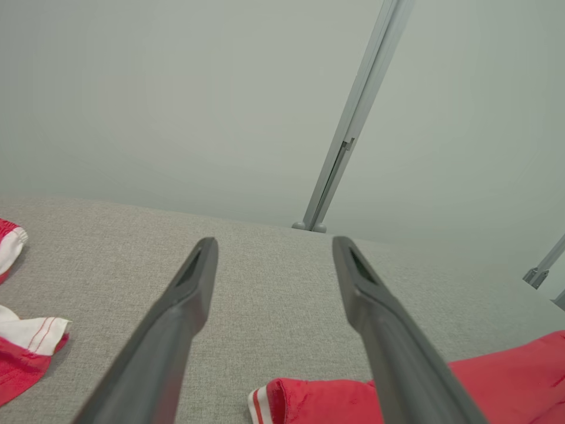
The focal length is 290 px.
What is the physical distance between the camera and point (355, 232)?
880mm

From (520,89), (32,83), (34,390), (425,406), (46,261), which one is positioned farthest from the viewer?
(520,89)

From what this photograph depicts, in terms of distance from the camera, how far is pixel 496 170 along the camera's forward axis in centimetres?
84.5

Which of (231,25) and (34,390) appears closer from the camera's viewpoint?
(34,390)

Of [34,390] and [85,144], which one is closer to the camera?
[34,390]

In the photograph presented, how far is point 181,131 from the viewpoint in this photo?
64.2 cm

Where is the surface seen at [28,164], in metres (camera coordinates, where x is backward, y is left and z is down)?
(-0.606, 0.549, -0.103)

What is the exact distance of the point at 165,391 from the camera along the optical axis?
0.198ft

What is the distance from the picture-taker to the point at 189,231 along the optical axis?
1.319 ft

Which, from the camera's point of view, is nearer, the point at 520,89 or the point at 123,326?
the point at 123,326

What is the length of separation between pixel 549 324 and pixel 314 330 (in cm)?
46.4

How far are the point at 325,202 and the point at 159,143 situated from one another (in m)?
0.45

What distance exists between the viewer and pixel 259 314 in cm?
29.1

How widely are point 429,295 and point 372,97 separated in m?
0.49

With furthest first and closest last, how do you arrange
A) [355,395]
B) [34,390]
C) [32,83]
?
[32,83] > [355,395] > [34,390]

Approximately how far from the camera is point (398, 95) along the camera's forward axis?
0.71 m

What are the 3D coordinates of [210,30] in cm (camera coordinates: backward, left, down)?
(-56.5, 13.8, -35.3)

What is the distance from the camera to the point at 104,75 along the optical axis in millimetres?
562

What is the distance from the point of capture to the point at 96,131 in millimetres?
606

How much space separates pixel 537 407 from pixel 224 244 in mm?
387

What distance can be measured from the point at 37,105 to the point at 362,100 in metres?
0.69

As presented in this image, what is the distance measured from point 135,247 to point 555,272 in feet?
4.68

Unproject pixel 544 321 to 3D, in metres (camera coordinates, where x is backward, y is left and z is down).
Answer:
(-0.469, -0.453, 0.188)
